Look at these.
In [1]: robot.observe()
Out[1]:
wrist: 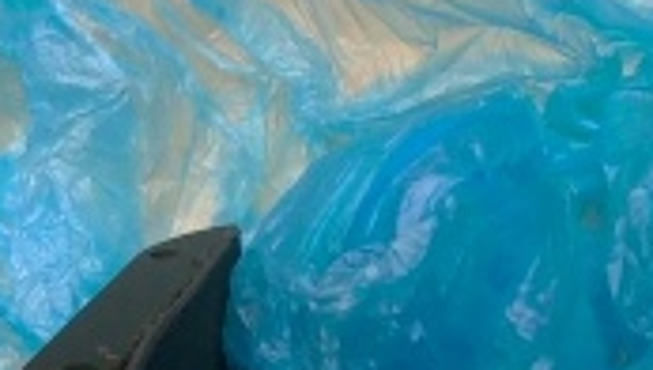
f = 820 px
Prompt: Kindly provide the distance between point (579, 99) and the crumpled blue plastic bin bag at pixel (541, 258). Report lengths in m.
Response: 0.029 m

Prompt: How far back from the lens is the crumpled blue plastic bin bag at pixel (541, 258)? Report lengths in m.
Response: 0.094 m

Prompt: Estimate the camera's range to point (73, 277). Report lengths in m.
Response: 0.122 m

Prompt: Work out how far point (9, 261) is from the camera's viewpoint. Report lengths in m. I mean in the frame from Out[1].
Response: 0.127 m

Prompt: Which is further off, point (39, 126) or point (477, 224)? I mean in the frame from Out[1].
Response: point (39, 126)

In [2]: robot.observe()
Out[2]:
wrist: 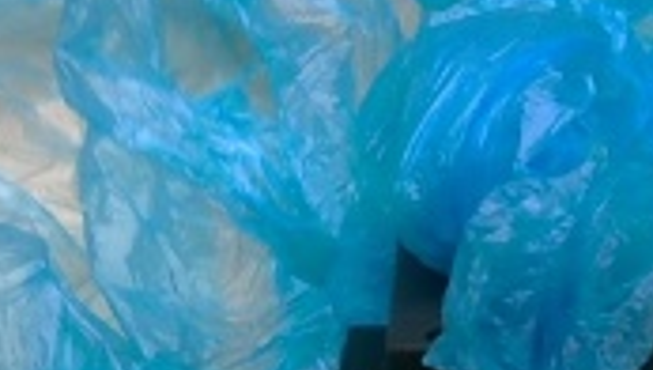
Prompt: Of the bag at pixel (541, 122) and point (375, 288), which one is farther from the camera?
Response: point (375, 288)

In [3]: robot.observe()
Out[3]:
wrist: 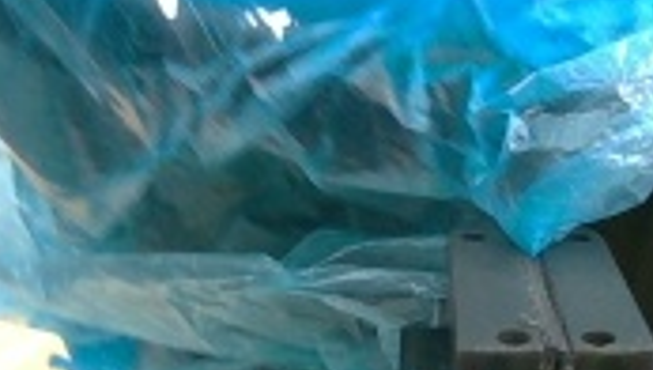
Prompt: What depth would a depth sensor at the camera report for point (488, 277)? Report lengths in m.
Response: 0.095 m

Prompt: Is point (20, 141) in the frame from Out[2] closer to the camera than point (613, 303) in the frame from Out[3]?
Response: no

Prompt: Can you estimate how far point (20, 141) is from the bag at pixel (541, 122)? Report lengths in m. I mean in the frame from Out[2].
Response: 0.117 m

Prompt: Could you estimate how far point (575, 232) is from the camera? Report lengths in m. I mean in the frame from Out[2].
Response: 0.084 m

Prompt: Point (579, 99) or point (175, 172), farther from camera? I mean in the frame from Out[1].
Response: point (175, 172)

